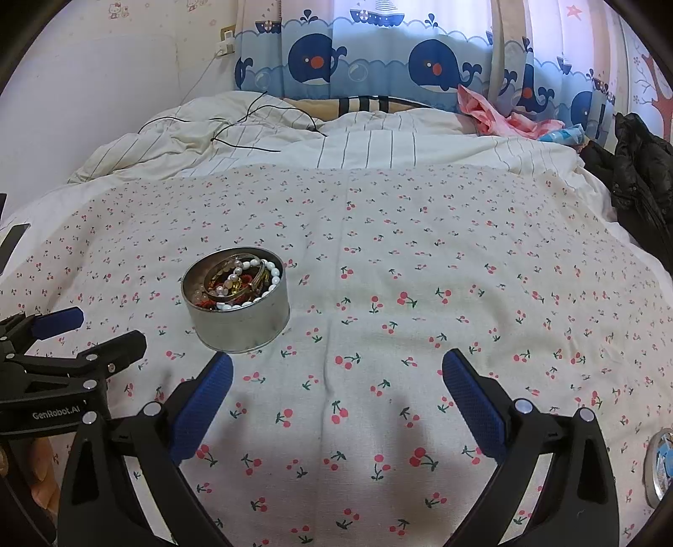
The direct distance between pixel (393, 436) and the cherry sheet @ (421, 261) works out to 182 mm.
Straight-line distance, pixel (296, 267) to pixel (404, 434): 206 mm.
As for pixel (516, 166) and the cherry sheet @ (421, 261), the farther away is pixel (516, 166).
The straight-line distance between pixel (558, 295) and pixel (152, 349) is 429 mm.
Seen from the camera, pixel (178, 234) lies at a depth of 337 mm.
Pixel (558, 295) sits 216 mm from the camera.
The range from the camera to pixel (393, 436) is 137 mm.
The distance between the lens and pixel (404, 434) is 137 mm.
